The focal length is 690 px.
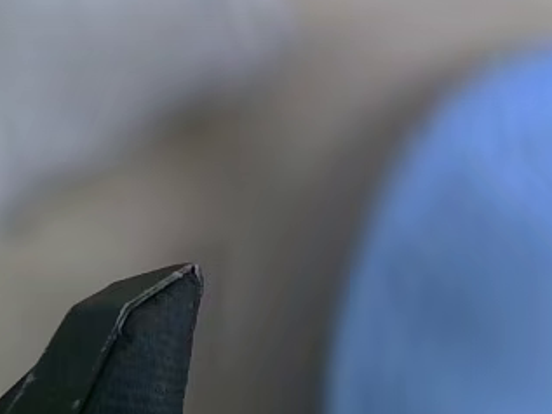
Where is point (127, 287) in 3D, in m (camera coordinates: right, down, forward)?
(-0.018, 0.010, 0.088)

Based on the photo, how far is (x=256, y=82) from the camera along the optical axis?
14.3cm

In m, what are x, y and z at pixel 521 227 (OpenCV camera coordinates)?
(0.057, 0.005, 0.155)

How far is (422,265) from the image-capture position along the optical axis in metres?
0.137

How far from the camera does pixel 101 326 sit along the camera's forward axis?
0.075 metres

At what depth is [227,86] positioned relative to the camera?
0.458 ft

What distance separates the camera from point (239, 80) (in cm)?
14.1

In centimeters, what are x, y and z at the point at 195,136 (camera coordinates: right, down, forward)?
(-1.5, -1.3, 13.3)

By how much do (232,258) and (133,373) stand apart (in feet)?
0.167

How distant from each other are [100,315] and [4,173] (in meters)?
0.049

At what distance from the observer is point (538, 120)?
16.9 cm

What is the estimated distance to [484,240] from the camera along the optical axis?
5.81 inches

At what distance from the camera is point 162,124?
13.1 cm

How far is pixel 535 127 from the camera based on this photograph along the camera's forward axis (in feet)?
0.551
